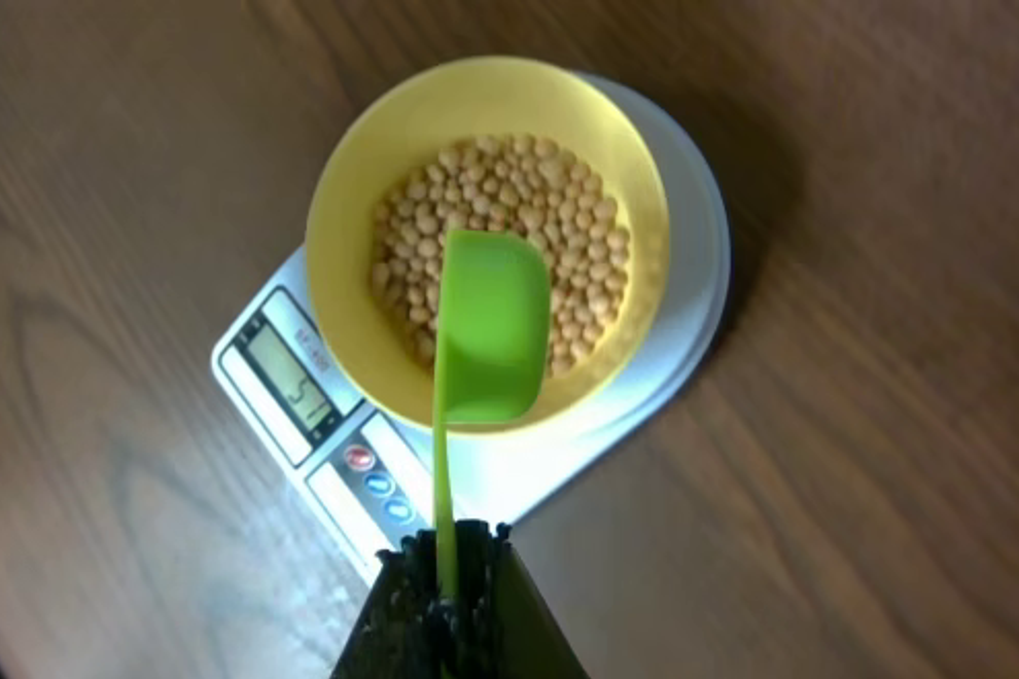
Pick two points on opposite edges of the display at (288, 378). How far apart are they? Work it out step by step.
Physical size ≈ 5.1 cm
Opposite edges: (256, 334), (320, 420)
Apparent size = sqrt((320 - 256)^2 + (420 - 334)^2) = 107 px
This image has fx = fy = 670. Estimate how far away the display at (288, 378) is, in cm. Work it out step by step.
Distance from the camera = focal length * physical size / apparent size = 670 * 5.1 / 107 = 31.9 cm
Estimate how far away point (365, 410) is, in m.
0.293
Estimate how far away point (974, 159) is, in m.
0.236
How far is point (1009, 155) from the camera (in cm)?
23.3
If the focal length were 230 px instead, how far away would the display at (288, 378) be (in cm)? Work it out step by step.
Distance from the camera = focal length * physical size / apparent size = 230 * 5.1 / 107 = 11.0 cm
